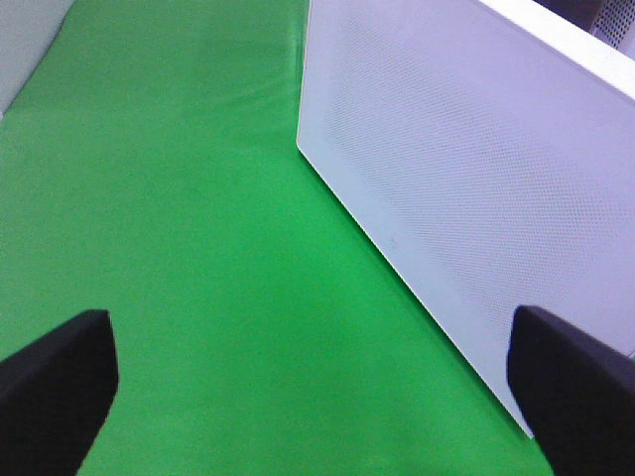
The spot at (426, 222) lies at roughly 0.402 meters from the camera.
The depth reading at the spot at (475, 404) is 0.400 meters.
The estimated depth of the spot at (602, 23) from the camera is 0.563 meters.
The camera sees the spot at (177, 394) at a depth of 0.385 meters.
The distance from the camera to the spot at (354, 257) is 0.486 meters.
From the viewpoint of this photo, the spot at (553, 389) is 0.103 meters away.
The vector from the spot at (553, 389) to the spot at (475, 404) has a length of 0.329 meters.
